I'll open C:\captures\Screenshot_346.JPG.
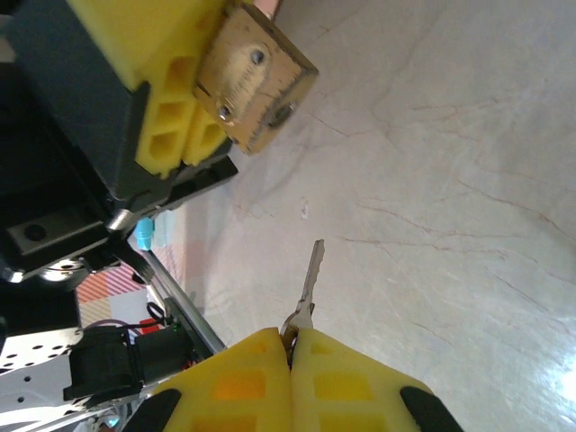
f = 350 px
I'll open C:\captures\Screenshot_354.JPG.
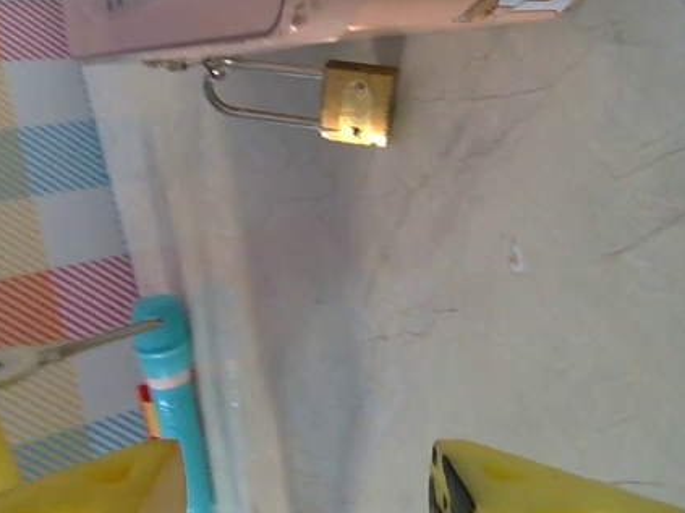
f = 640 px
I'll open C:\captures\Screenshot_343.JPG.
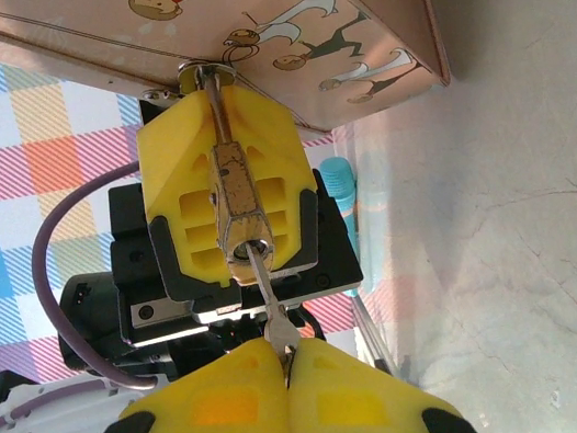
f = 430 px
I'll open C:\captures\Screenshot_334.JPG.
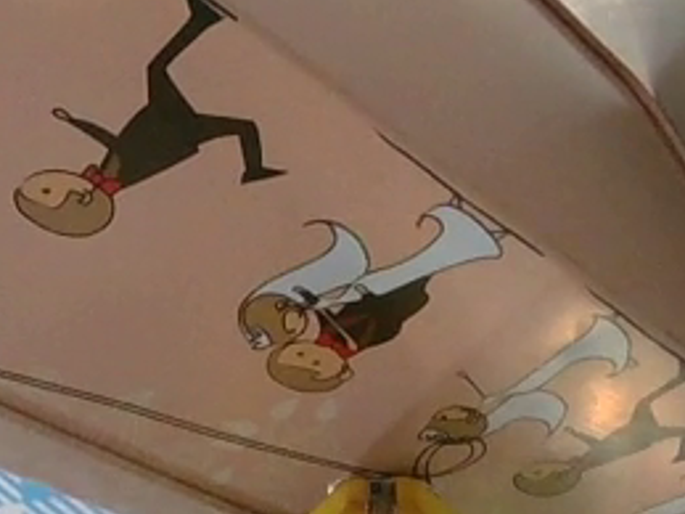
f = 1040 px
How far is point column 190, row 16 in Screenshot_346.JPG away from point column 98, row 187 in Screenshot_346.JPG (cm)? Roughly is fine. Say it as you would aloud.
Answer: Seven centimetres.
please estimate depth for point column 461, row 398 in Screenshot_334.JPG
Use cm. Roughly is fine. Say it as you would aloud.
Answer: Sixteen centimetres.
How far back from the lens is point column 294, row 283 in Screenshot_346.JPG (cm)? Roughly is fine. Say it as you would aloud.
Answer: Twenty-two centimetres.
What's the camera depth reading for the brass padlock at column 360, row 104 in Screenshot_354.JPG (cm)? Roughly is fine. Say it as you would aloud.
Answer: Twenty-three centimetres.
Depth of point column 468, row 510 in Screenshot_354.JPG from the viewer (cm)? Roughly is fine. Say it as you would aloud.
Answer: Seven centimetres.
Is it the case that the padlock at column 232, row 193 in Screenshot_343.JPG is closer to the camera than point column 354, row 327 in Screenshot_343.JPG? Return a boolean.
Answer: True
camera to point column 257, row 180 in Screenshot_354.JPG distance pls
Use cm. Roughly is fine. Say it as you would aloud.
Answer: Thirty-six centimetres.
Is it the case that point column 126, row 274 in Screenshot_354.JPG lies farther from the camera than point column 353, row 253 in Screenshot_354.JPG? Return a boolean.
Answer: True
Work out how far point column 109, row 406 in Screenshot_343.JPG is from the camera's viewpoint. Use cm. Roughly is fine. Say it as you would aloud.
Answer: Thirty-two centimetres.
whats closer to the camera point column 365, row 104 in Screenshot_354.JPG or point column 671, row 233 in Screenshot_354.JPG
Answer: Point column 671, row 233 in Screenshot_354.JPG.
